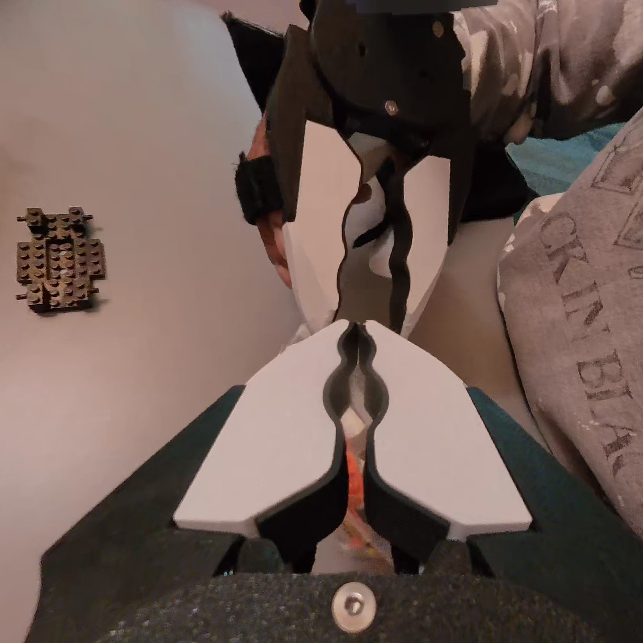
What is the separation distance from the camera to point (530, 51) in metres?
0.327

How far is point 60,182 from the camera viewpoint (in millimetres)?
321

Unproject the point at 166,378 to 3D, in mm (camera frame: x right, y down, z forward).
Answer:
(-101, 40, 258)

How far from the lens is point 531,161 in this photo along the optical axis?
1.175 meters

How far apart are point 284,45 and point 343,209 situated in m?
0.066

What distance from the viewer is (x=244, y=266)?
0.314m

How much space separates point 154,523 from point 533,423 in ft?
1.029

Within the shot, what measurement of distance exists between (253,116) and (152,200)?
0.502 ft

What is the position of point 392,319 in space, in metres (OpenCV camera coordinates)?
(0.038, 0.000, 0.188)

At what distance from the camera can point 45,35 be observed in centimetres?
40.1

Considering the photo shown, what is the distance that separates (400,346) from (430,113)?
0.121 metres

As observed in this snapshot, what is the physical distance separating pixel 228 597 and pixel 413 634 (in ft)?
0.081

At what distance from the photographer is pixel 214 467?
73 millimetres

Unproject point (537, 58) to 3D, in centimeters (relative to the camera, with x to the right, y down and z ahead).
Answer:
(19.4, -23.1, 32.9)

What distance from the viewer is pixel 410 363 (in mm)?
100

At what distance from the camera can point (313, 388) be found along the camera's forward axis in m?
0.093

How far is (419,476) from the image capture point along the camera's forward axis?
68 mm
